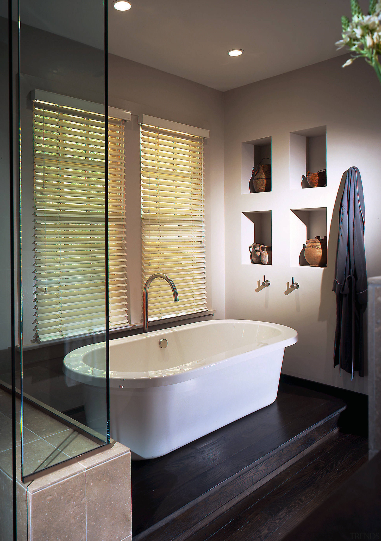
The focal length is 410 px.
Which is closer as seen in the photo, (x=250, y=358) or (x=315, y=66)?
(x=250, y=358)

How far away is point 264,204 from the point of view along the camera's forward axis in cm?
391

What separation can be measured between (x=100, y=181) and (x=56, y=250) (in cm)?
30

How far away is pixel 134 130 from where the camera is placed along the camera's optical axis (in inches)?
134

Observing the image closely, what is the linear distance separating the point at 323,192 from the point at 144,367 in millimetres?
2058

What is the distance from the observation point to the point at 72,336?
1.53 meters

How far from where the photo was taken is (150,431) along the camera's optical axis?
2.35 m

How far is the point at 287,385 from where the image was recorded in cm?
361

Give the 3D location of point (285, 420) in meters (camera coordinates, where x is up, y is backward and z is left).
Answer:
(-1.06, -2.88, -0.67)

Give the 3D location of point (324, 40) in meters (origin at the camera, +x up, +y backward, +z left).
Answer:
(1.71, -3.04, -0.99)

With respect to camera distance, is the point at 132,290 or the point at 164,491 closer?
the point at 164,491

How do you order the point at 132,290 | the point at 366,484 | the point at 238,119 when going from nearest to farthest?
the point at 366,484
the point at 132,290
the point at 238,119

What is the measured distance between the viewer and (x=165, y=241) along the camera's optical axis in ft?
12.0

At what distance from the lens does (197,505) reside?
79.7 inches

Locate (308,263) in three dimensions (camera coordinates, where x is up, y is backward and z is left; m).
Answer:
(0.07, -3.63, -1.05)

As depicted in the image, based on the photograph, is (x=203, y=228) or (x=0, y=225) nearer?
(x=0, y=225)

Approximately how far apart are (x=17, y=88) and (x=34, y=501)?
4.44ft

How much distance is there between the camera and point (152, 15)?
8.87 feet

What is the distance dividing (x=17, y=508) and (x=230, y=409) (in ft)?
5.46

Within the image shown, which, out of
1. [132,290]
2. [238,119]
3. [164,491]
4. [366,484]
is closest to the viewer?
[366,484]

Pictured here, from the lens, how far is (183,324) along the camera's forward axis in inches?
155

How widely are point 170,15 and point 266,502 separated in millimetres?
3004

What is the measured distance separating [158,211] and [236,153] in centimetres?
112
